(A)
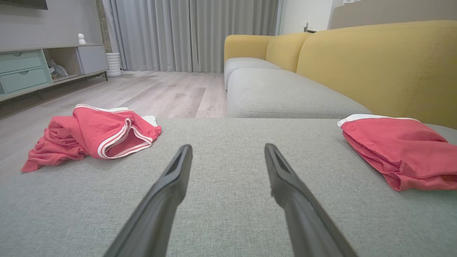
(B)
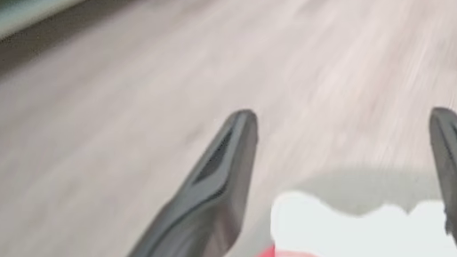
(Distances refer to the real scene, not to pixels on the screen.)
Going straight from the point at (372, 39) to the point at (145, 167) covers 0.76 metres.
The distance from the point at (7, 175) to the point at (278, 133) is 0.65 metres.
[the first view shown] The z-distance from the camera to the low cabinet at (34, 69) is 1.54 metres.
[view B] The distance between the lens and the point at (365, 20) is 1.41 metres.
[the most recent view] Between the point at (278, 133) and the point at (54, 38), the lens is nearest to the point at (278, 133).
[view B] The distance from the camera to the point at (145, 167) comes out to 1.07 metres.
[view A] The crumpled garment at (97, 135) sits 0.29 metres from the camera.
